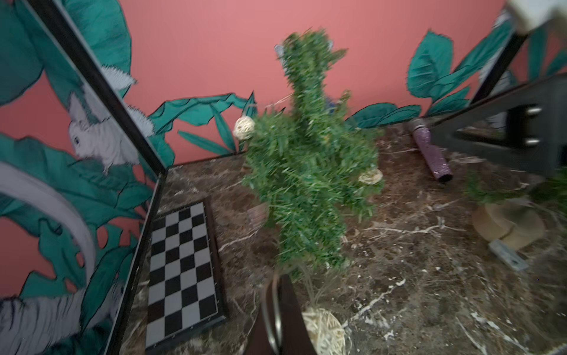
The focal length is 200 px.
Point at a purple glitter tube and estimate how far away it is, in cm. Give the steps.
Location: (418, 128)
Edges: (413, 119), (447, 181)
Apparent size = sqrt((447 - 413)**2 + (181 - 119)**2) = 71 px
True size ~ 22.1 cm
Distance = focal length * true size / apparent size = 200 * 22.1 / 71 = 62.3 cm
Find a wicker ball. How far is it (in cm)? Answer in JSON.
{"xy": [243, 131], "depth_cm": 27.8}
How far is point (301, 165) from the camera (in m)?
0.230
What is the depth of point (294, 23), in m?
0.511
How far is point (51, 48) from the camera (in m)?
0.407
